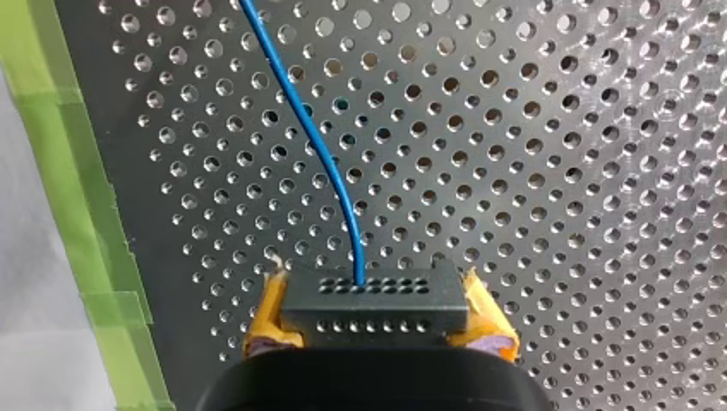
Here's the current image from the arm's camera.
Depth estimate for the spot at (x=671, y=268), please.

Around 0.308 m

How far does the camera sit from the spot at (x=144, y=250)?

Around 0.322 m

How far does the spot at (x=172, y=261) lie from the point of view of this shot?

Around 0.324 m

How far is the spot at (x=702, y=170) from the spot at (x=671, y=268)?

Around 0.060 m

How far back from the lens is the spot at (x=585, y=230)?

Around 0.301 m

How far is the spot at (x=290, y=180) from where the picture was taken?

Around 0.300 m

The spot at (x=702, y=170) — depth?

Around 0.287 m

